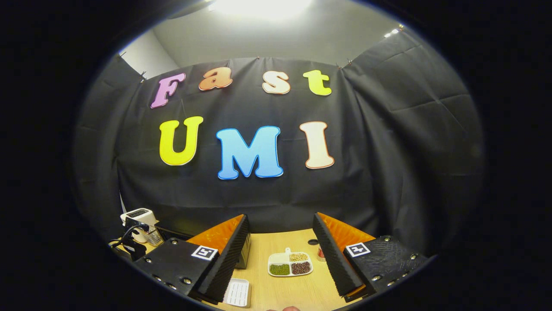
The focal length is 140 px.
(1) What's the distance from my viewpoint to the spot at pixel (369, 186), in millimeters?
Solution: 695 millimeters
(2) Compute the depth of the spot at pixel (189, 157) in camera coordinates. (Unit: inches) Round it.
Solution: 25 inches
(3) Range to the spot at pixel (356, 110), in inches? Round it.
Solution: 30 inches
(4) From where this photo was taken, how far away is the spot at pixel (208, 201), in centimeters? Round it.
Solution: 63 centimeters
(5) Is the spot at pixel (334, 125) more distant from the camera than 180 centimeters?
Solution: no
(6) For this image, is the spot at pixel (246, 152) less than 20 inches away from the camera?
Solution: no
